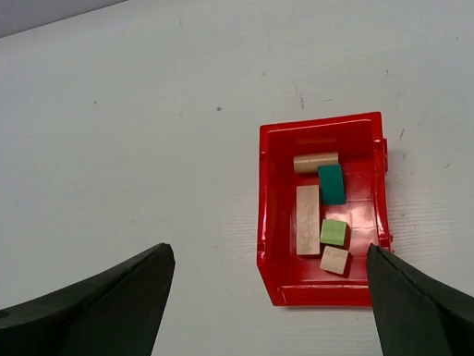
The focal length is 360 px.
**The small tan cube at (335, 260) sits toward which compass direction, east or west, if this photo was taken with the camera level and looking north?**
east

**Suppose the photo is turned upside down. Does the tan cylinder at (316, 162) end up nearer the top than the long tan block at (308, 219)?**
no

**To measure how far the lime-green cube at (334, 233) is from the gripper, holding the tape's zero end at the gripper, which way would the tape run as seen from the camera, left or right?**
right

**With the camera's rightward direction counted as positive, is the sideways correction the gripper needs to line up with the small tan cube at (335, 260) negative or positive?**
positive

